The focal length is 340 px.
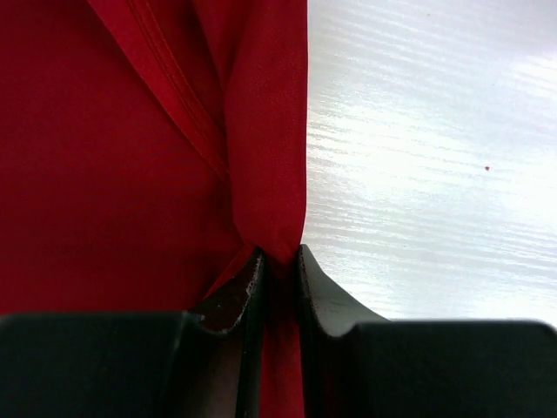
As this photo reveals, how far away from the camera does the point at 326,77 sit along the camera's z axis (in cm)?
15.8

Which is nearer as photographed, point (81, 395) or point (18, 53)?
point (81, 395)

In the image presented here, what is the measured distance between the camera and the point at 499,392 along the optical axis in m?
0.029

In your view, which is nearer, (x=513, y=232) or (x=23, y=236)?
(x=23, y=236)

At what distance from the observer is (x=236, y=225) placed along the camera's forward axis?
145 millimetres

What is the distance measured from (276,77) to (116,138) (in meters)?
0.075

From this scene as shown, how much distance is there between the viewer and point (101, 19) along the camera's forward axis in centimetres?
14.2

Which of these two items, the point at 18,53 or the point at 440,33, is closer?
the point at 18,53

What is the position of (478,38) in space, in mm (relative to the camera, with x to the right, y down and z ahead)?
(95, -83, 164)

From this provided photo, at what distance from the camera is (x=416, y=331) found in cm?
3.3

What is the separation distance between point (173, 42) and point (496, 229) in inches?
6.98

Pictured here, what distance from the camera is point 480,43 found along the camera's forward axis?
16.4 cm

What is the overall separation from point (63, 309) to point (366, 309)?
0.459 feet

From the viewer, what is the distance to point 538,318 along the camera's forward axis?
178mm

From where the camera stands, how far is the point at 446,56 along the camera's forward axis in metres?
0.163

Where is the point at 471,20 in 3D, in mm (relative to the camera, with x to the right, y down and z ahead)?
(91, -92, 163)

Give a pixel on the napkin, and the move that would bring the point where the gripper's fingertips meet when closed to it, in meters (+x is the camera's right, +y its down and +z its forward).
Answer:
[131,174], offset (-0.065, -0.034, 0.001)

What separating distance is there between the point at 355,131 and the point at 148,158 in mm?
95
